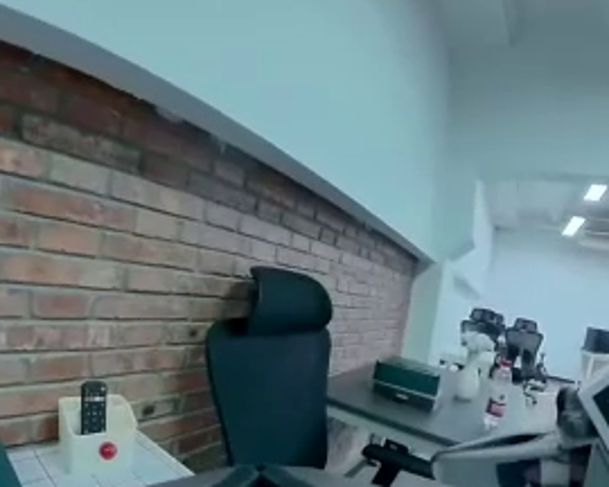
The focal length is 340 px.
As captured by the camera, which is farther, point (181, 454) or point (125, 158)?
point (181, 454)

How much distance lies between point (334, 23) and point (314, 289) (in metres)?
0.817

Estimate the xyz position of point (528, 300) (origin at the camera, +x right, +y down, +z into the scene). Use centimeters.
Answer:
(395.2, 89.0, 548.8)

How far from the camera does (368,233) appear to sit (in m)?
1.618

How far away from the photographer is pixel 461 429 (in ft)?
3.142

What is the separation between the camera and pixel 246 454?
0.689 m

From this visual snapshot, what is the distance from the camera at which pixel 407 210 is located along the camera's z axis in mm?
1659

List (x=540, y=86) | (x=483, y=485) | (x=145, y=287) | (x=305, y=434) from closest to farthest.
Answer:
(x=483, y=485)
(x=145, y=287)
(x=305, y=434)
(x=540, y=86)

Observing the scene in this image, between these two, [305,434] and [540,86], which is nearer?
[305,434]

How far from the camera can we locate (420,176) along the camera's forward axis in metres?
1.839

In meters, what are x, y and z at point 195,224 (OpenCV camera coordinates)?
(-0.248, -0.048, 0.755)

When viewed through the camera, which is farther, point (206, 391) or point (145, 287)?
point (206, 391)

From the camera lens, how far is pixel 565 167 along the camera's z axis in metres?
2.032

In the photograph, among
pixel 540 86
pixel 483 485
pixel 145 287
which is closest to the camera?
pixel 483 485

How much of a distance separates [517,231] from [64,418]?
6845mm

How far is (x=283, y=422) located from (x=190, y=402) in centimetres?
25.1

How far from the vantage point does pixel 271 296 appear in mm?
801

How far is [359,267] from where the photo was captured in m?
1.544

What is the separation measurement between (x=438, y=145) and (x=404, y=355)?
141.4cm

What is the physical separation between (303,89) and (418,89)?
1173 millimetres

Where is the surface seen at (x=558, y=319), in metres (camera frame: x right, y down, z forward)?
(4.408, 1.149, 5.201)

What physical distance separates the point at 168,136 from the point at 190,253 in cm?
26.3

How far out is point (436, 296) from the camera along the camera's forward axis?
7.451 ft
